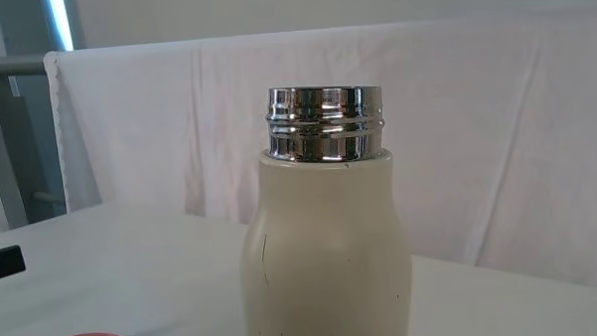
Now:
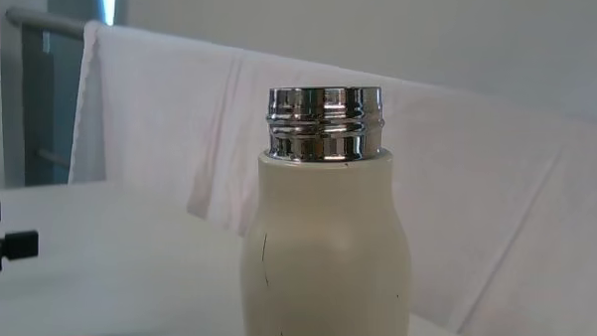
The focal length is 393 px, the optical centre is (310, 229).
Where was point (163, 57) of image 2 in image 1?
[125, 68]
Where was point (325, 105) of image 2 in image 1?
moved
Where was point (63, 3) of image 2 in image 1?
[20, 43]
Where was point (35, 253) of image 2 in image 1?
[22, 269]
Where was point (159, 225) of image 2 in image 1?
[159, 231]
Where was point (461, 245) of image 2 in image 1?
[458, 176]
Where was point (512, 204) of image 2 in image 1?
[500, 121]
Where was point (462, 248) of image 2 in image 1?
[460, 179]
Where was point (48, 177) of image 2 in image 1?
[50, 217]
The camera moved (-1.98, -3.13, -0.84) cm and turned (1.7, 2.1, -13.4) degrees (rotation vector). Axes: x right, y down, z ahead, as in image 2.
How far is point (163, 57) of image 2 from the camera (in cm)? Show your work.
Match in image 1: (125, 68)
Lens distortion: small
With the camera's turn undone = (125, 68) rotated by (-1.7, -2.1, 13.4) degrees = (151, 39)
Shift in y = 39 - 57 = -18 px
Pixels from centre = 39 - 229 = -190 px
Depth = (focal length * move down - pixels from centre * move ahead) / shift = (393 * (-3.13) - (-190) * (-0.84)) / (-18) = (-1230.09 - 159.6) / (-18) = -1389.69 / (-18) = 77.2 cm
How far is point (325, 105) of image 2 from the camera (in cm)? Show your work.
Match in image 1: it moved, so can't triangulate
Estimated depth: about 11.7 cm
